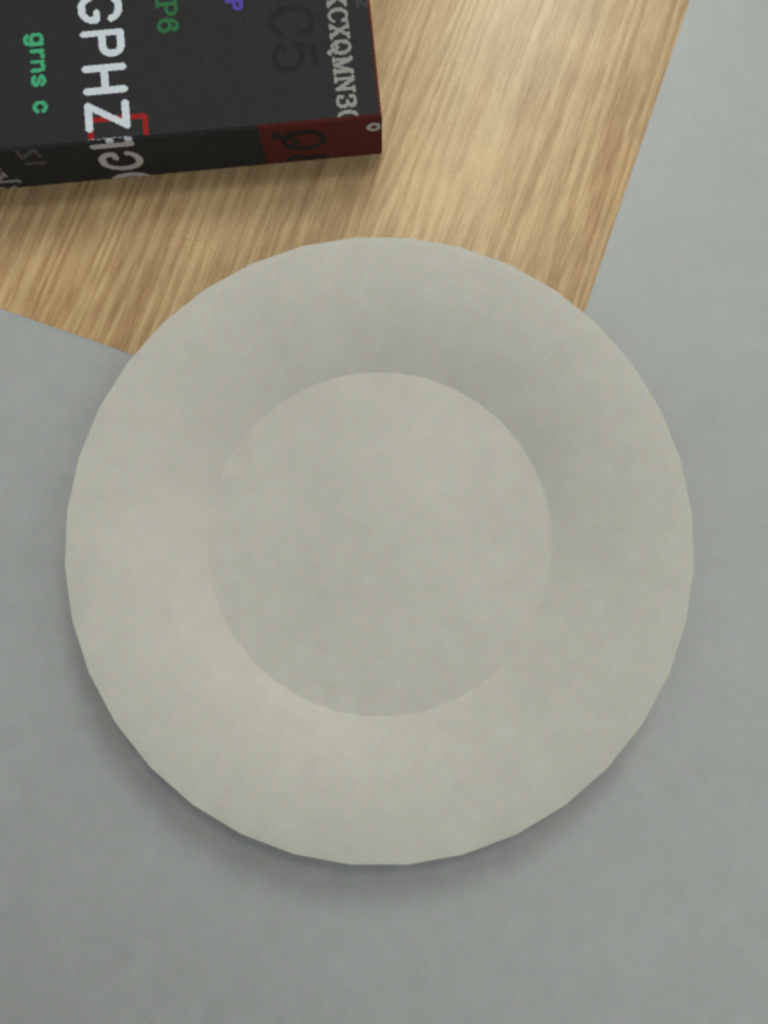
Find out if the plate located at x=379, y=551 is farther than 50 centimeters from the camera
No

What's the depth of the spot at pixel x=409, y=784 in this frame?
Estimated at 25 centimeters.

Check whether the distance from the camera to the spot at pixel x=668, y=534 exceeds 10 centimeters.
Yes

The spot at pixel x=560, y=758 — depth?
Roughly 25 centimeters from the viewpoint.

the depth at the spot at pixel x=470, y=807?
That's 25 centimeters.

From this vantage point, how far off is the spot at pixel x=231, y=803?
About 25 centimeters from the camera.

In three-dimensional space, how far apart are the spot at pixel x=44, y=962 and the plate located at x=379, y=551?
18 centimeters

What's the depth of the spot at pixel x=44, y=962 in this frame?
Roughly 25 centimeters.

